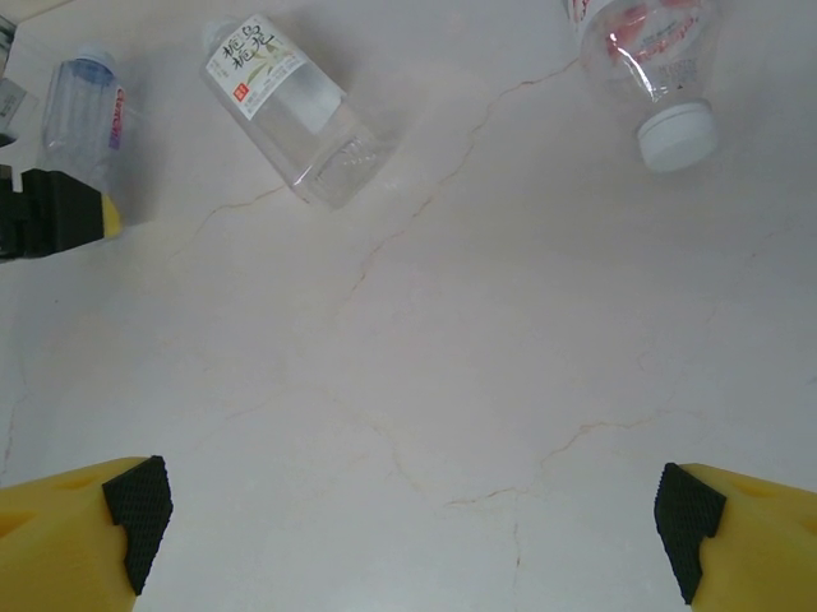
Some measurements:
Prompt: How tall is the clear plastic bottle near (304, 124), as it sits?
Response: I'd say 2.0 inches.

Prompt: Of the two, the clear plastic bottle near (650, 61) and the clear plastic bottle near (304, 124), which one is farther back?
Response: That would be the clear plastic bottle near (304, 124).

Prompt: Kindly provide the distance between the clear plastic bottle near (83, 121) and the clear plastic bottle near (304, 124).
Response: 9.6 inches or so.

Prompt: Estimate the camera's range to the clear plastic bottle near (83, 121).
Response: Looks like 16.9 inches.

